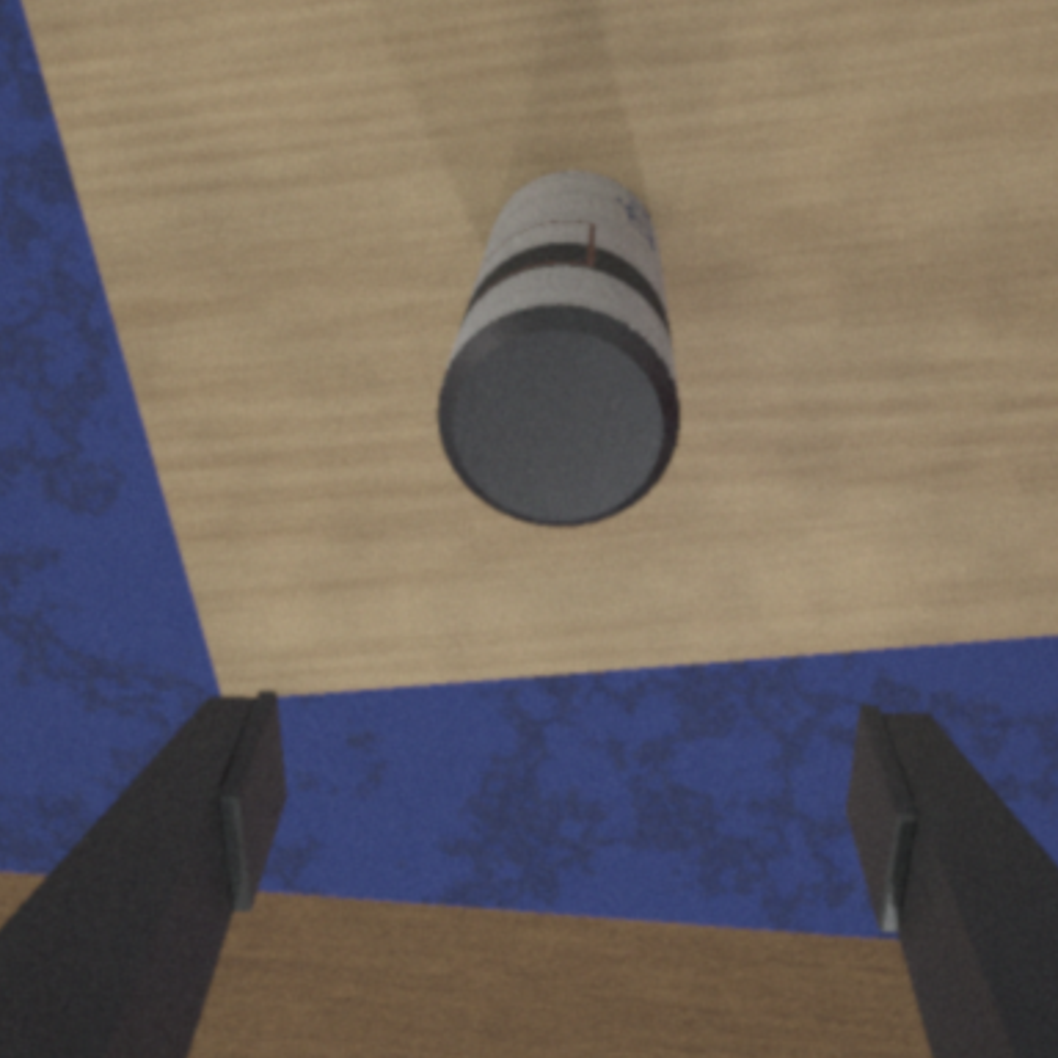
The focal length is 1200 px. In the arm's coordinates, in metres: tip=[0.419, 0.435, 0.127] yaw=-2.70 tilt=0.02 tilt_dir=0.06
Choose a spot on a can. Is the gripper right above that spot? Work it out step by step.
Can: pixel (563, 359)
Where the gripper would land: (582, 420)
Error right in the image ≈ -0.005 m
Error up in the image ≈ 0.013 m
Image right, in the arm's axes = (cos(yaw), sin(yaw)) = (cos(-2.70), sin(-2.70)) = (-0.904, -0.427)
Image up, in the arm's axes = (-sin(yaw), cos(yaw)) = (0.427, -0.904)
Move = error right × image right + error up × image up = -0.005 × (-0.904, -0.427) + 0.013 × (0.427, -0.904) = (0.010, -0.010) m
New position = tip + move = (0.419, 0.435) + (0.010, -0.010) = (0.429, 0.425) m
Length of the move = √(0.010² + (-0.010)²) = 0.014 m
Lined up (within 0.02 m)? 0.014 < 0.02, so yes
